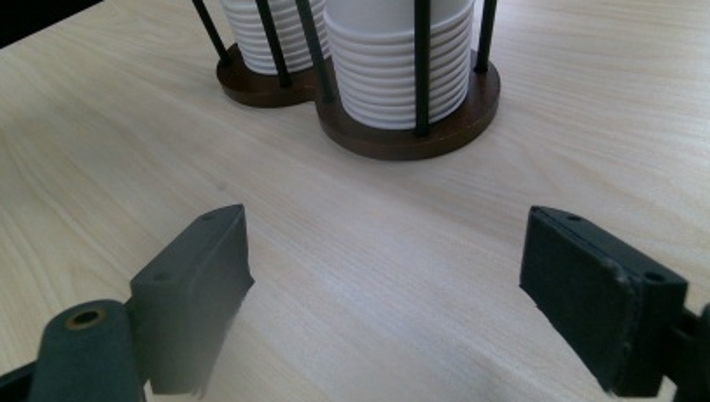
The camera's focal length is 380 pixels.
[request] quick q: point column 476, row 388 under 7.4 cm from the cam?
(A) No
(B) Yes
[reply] (A) No
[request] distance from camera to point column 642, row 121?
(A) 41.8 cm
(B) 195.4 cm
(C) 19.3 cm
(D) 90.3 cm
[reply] (C) 19.3 cm
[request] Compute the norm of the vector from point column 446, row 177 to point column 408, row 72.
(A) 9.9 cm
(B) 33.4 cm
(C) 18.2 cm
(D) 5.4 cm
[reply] (D) 5.4 cm
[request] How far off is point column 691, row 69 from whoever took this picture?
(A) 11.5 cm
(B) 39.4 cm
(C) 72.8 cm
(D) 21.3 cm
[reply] (D) 21.3 cm
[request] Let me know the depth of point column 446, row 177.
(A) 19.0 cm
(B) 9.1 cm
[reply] (A) 19.0 cm
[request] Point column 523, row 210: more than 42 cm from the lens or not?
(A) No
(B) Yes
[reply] (A) No
